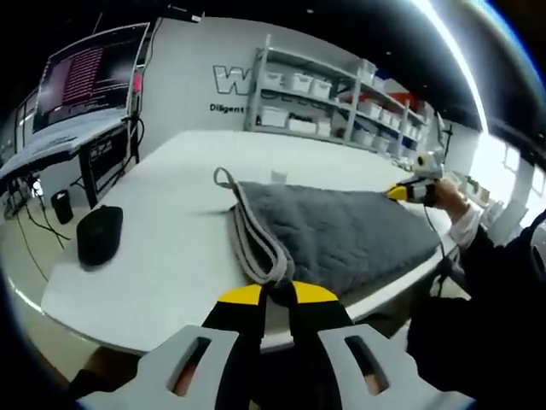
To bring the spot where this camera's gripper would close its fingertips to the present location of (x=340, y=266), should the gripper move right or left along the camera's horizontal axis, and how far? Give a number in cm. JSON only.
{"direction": "right", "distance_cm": 6.4}

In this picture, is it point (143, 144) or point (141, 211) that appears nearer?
point (141, 211)

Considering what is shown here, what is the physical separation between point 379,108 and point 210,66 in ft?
10.133

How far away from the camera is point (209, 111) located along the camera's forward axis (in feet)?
8.401

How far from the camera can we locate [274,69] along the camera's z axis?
2430mm

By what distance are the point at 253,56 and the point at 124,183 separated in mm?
3149

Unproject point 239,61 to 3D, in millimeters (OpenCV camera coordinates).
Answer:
(-615, -2365, 2264)

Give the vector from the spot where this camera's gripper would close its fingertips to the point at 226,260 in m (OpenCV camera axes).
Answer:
(-0.050, 0.008, 0.053)

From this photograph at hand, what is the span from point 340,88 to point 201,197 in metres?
3.762

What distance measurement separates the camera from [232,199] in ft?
0.967

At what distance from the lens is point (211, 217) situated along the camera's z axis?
24.0 centimetres

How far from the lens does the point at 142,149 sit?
2.317 metres

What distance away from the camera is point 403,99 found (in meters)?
3.360

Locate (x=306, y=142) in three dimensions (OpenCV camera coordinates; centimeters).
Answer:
(20.0, -40.8, 113.9)

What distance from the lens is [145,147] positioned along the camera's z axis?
91.34 inches

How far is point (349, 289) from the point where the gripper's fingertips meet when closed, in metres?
0.080

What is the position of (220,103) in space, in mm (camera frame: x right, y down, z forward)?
(-922, -1651, 2560)

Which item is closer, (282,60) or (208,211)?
(208,211)

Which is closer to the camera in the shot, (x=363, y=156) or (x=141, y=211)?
(x=141, y=211)

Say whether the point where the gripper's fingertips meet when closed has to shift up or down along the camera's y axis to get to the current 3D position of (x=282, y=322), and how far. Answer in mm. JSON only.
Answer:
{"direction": "down", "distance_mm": 45}

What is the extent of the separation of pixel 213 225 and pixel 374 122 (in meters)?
4.396

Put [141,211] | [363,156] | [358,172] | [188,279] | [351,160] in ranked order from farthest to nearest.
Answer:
[363,156] > [351,160] > [358,172] > [141,211] > [188,279]

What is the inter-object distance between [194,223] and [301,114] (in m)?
3.297

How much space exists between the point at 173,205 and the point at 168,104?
2.941 meters

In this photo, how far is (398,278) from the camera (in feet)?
0.569

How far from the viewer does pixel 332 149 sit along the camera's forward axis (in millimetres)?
1085

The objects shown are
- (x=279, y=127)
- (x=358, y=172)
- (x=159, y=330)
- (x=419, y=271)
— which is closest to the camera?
(x=159, y=330)
